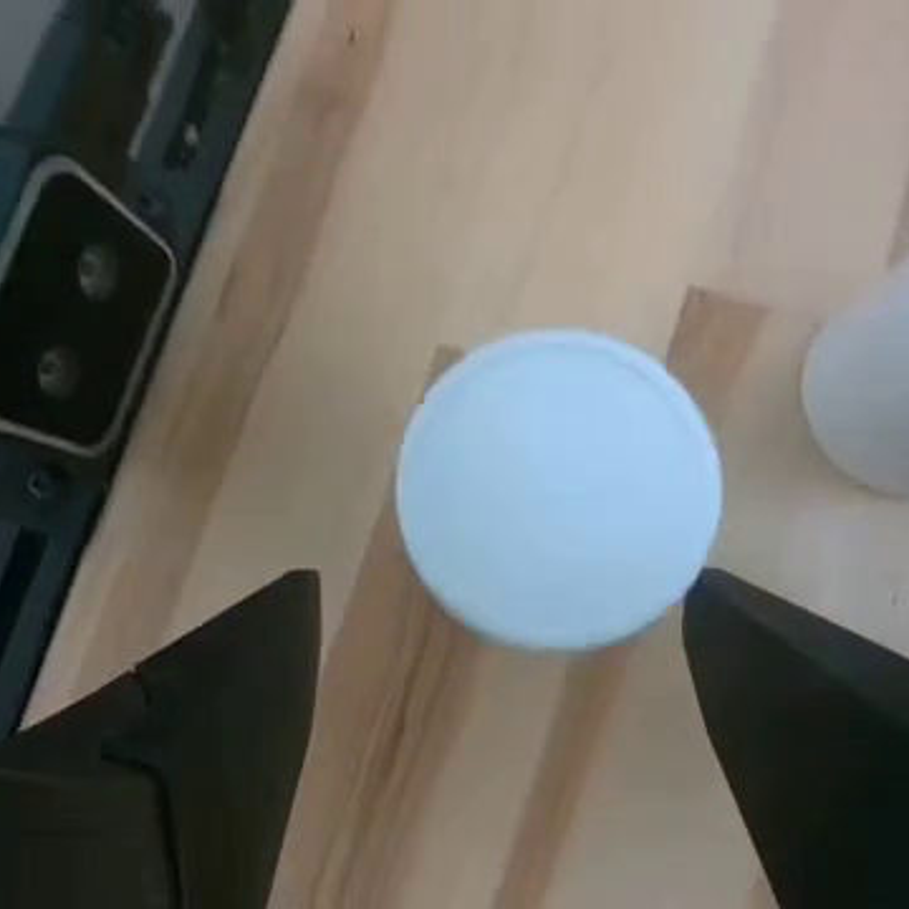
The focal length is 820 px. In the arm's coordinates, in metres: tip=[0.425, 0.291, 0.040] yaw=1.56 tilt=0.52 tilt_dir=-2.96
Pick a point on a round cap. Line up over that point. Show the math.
Round cap: at (561, 465)
Spot straight below the gripper: (505, 597)
Error right in the picture ≈ 0.007 m
Error up in the picture ≈ 0.014 m
Picture right, in the arm's axes = (cos(yaw), sin(yaw)) = (cos(1.56), sin(1.56)) = (0.011, 1.000)
Picture up, in the arm's axes = (-sin(yaw), cos(yaw)) = (-1.000, 0.011)
Move = error right × picture right + error up × picture up = 0.007 × (0.011, 1.000) + 0.014 × (-1.000, 0.011) = (-0.014, 0.007) m
New position = tip + move = (0.425, 0.291) + (-0.014, 0.007) = (0.411, 0.298) m
Distance to move = √((-0.014)² + 0.007²) = 0.016 m
Lined up already (within 0.02 m)? 0.016 < 0.02, so yes
